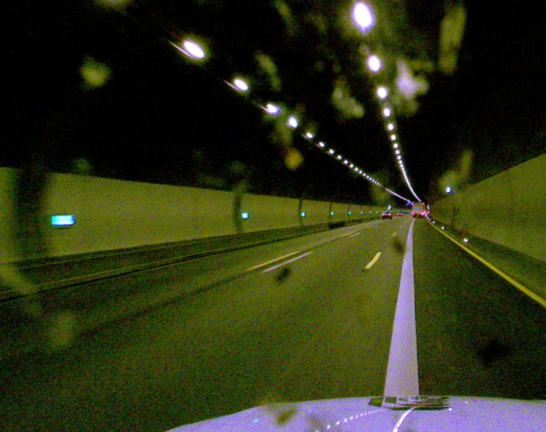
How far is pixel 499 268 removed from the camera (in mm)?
11965

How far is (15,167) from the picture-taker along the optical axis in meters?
18.5

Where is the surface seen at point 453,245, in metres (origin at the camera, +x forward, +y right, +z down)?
(20.70, 8.00, 1.30)

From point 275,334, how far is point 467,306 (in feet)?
10.5

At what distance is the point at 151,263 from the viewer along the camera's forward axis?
15.4 meters

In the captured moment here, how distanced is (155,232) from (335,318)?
2088 centimetres

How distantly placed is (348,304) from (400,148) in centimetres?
3787

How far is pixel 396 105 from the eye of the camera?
26750 mm

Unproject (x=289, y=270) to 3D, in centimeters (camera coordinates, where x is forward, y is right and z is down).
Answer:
(1351, 57, 142)

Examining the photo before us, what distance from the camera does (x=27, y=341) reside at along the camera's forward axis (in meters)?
6.81

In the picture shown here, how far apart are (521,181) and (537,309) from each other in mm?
10107

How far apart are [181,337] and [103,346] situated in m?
0.81

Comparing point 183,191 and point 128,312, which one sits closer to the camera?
point 128,312

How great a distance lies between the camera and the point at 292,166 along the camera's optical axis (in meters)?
45.3

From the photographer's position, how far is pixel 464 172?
29.2m

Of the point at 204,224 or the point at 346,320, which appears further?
the point at 204,224

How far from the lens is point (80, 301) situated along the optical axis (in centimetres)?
987

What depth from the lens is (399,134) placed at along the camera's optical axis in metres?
36.4

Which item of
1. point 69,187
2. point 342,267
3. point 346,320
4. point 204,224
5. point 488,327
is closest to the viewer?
point 488,327

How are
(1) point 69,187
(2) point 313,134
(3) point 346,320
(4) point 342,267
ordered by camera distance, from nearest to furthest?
1. (3) point 346,320
2. (4) point 342,267
3. (1) point 69,187
4. (2) point 313,134

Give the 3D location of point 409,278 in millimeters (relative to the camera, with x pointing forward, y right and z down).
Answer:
(10907, 3121, 1403)

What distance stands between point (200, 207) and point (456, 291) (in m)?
24.7

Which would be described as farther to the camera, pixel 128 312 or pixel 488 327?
pixel 128 312
